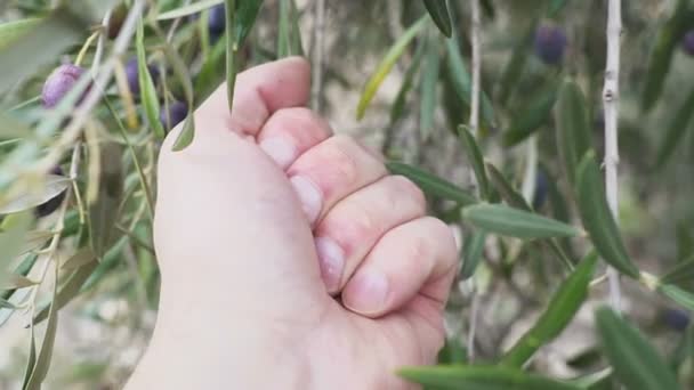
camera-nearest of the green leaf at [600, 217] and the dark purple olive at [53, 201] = green leaf
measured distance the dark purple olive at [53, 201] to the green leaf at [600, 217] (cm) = 24
